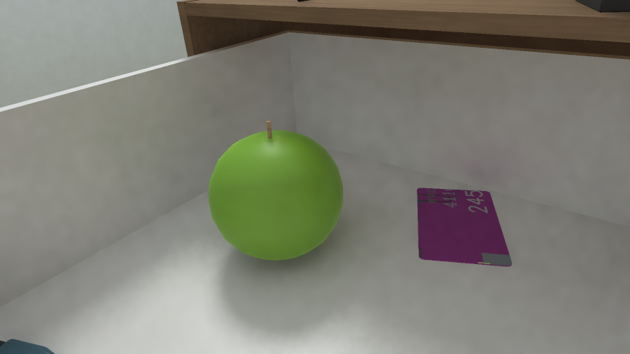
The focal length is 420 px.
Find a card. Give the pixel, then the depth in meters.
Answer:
[460,227], 0.280 meters

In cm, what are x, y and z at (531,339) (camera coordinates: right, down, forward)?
(10.5, 7.9, 20.1)

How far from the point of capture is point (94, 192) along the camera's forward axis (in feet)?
0.879

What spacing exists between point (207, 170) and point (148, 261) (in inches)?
3.76

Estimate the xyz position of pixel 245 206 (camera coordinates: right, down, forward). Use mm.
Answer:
(-37, 15, 221)

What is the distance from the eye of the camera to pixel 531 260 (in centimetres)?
24.9

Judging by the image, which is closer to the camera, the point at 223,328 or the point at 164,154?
the point at 223,328

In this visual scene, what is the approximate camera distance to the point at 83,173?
25.9 centimetres

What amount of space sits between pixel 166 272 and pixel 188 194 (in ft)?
0.279

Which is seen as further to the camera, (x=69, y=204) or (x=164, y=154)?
(x=164, y=154)

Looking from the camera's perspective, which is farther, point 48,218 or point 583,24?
point 48,218

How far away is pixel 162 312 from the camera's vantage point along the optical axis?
0.229m

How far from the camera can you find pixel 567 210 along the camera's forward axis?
0.292m

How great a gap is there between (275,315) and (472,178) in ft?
0.629

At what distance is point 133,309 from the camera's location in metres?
0.233

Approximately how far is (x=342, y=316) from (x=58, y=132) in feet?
0.633

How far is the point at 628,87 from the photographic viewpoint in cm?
24.1

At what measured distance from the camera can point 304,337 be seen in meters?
0.209
